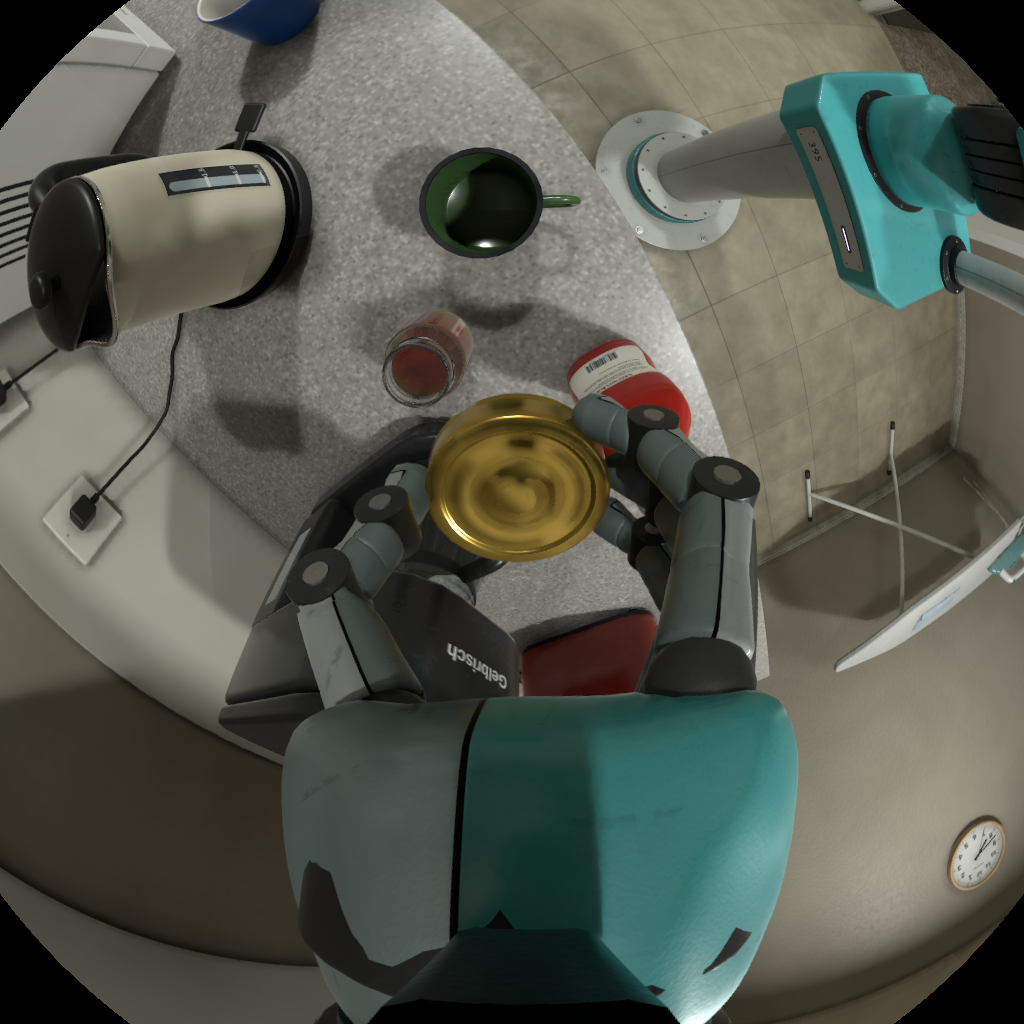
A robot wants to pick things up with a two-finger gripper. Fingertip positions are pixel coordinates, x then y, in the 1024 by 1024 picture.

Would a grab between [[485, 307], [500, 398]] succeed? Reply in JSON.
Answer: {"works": false, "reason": "misses"}

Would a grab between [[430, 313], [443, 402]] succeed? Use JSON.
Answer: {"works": true}

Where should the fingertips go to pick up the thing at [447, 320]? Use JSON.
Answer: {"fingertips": [[379, 372], [473, 336]]}

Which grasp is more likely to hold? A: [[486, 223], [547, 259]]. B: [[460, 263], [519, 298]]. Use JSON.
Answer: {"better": "A", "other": "finger_hits_object"}

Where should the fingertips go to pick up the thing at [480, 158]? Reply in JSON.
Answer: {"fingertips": [[509, 184], [537, 163]]}

